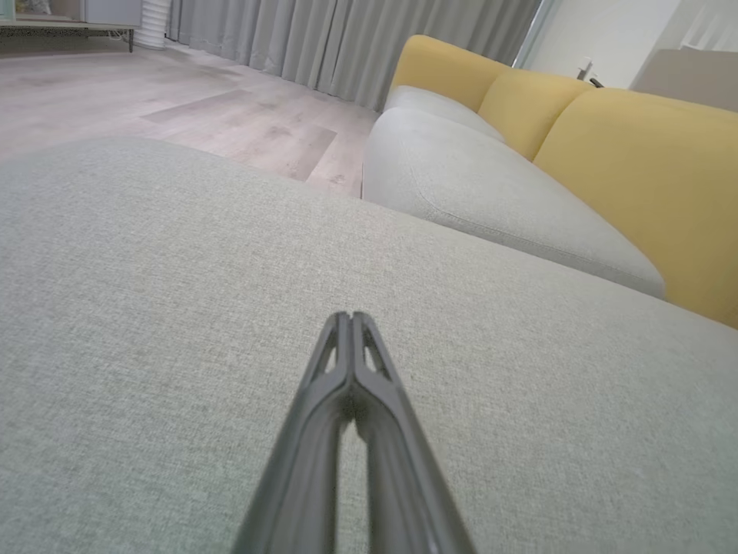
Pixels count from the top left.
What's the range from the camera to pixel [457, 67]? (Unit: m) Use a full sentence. From the viewpoint of this photo, pixel [457, 67] is 2.498 metres away.
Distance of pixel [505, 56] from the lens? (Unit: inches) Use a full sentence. In camera coordinates, pixel [505, 56] has a depth of 124.5 inches.
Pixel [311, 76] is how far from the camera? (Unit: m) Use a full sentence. The distance from the camera to pixel [311, 76] is 3.269 metres.
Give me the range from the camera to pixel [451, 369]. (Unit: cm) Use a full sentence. The distance between the lens and pixel [451, 369] is 22.4 centimetres.
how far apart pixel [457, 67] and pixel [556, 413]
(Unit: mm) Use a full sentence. Going straight from pixel [457, 67] to pixel [556, 413] covers 2731 millimetres.
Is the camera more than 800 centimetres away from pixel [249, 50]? No.
